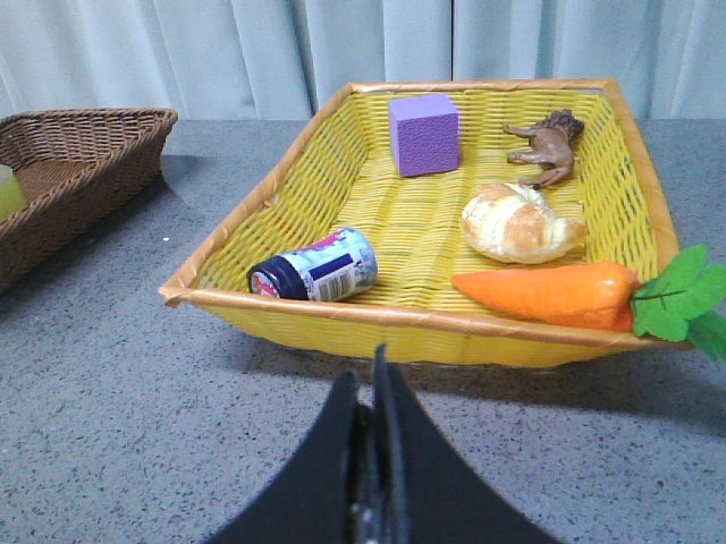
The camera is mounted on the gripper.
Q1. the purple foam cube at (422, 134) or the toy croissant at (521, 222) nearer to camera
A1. The toy croissant.

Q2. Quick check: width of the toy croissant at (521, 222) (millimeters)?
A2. Approx. 76 mm.

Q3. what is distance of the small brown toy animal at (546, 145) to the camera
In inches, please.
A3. Approx. 20.8 in.

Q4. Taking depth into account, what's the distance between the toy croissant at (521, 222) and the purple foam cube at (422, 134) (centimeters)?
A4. Approx. 17.4 cm.

